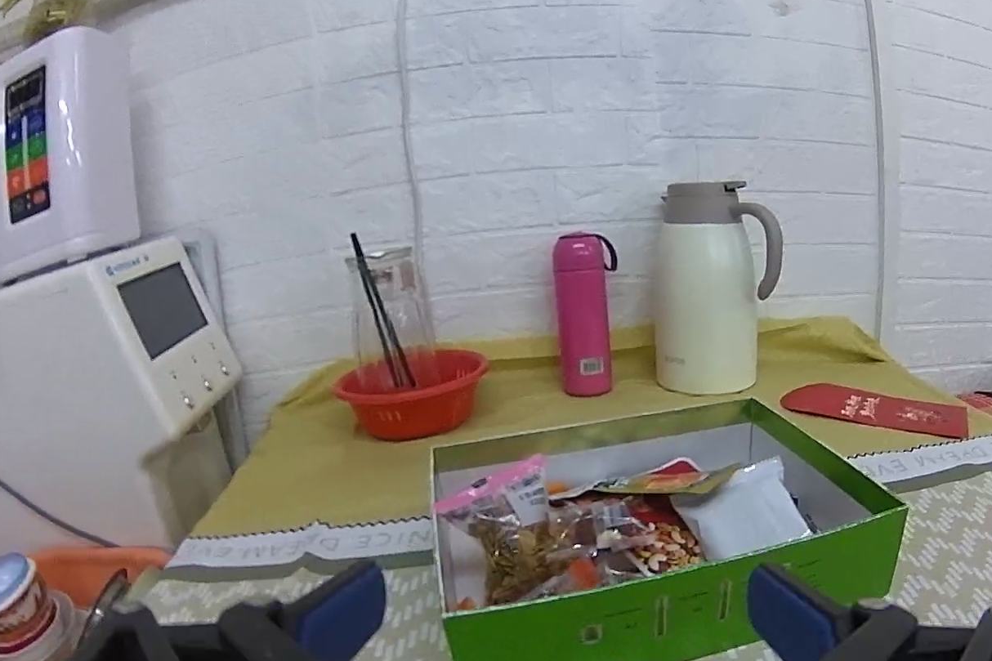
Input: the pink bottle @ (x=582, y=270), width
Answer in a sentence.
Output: The width across the pink bottle @ (x=582, y=270) works out to 6.2cm.
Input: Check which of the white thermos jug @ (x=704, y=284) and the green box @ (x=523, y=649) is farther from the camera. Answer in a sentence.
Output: Comparing the green box @ (x=523, y=649) and the white thermos jug @ (x=704, y=284), the more distant object is the white thermos jug.
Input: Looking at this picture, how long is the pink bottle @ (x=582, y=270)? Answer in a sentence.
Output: End to end, the pink bottle @ (x=582, y=270) spans about 20.1cm.
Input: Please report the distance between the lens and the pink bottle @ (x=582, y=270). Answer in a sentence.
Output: In camera coordinates, the pink bottle @ (x=582, y=270) has a depth of 71.2cm.
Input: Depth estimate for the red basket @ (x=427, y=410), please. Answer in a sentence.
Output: The depth of the red basket @ (x=427, y=410) is 64.2cm.
